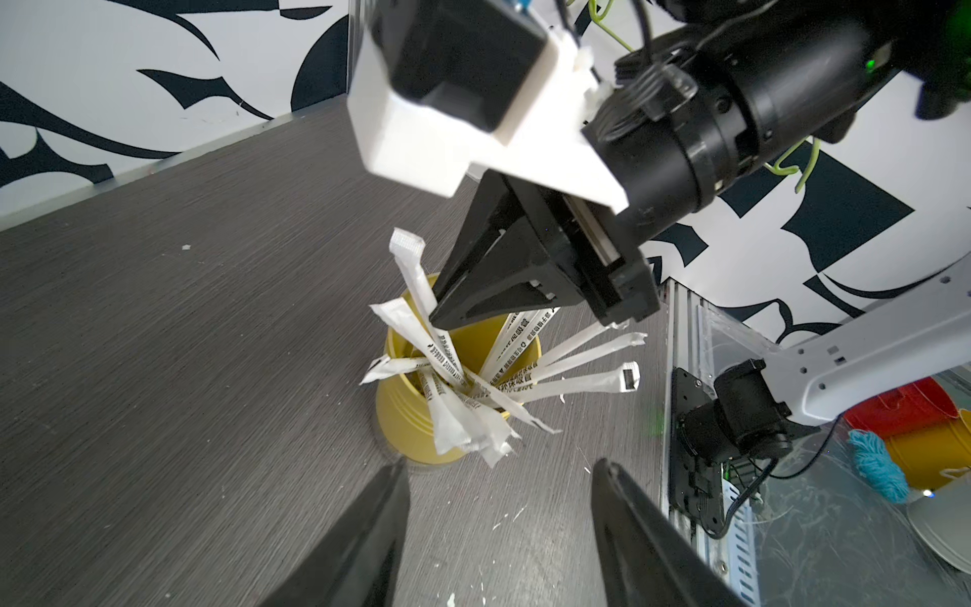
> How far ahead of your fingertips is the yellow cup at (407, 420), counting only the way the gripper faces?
11.4 cm
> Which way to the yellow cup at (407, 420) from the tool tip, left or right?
left
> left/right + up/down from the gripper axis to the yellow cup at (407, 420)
6.2 cm to the left, 9.8 cm down
